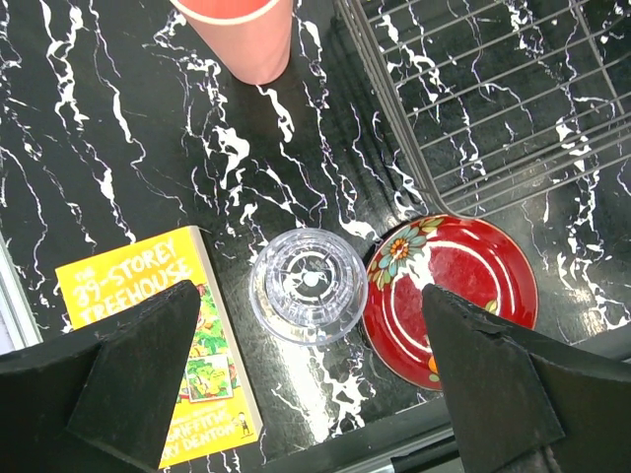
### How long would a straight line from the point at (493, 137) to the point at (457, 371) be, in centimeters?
30.5 cm

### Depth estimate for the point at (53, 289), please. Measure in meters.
0.361 m

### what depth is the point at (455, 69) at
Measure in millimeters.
358 mm

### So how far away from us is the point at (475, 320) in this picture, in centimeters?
10.4 cm

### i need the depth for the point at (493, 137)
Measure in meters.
0.358 m

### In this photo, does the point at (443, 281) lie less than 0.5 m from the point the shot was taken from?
yes

